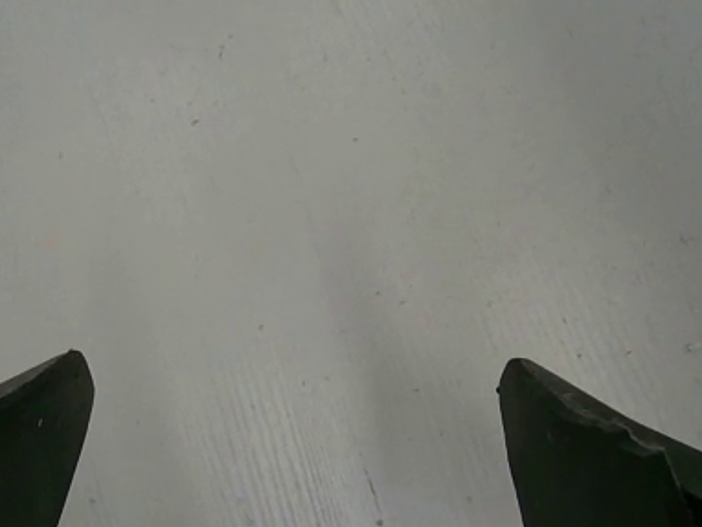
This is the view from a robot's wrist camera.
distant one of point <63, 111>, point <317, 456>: Point <63, 111>
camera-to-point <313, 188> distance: 0.30 metres
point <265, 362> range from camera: 0.29 metres
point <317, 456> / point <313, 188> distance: 0.11 metres
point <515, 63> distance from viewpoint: 0.30 metres
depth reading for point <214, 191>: 0.31 metres
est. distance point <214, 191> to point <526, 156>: 0.13 metres
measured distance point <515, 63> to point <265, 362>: 0.16 metres
